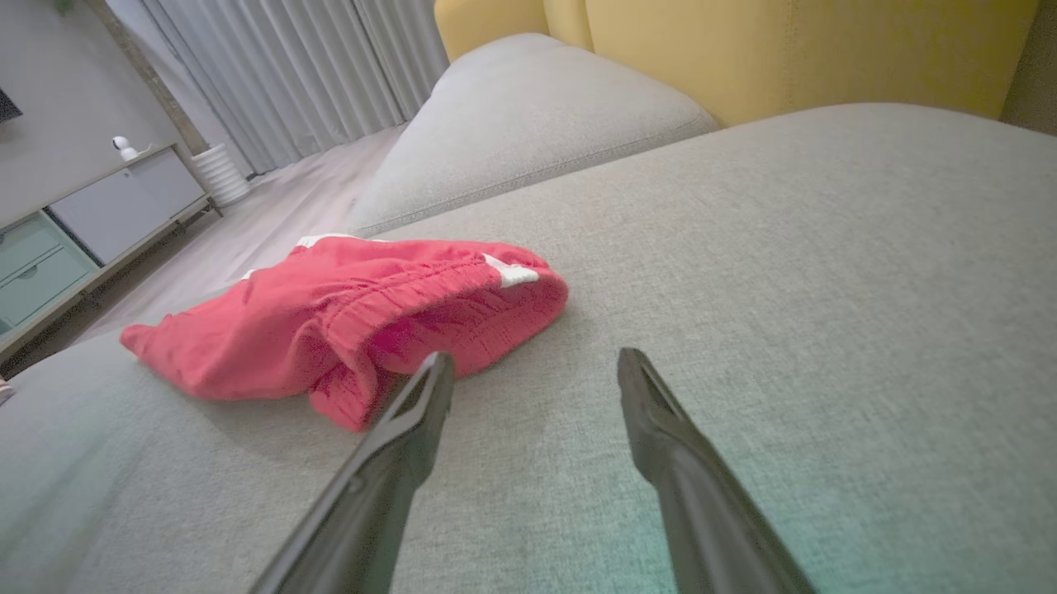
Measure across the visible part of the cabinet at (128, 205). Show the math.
Actual size ≈ 33.3 cm
Edge pixels: (110, 174), (147, 236)
Apparent size = √((147 - 110)² + (236 - 174)²) = 72 px
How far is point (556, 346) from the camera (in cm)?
18.8
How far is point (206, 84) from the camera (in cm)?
306.6
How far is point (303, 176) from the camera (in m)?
2.81
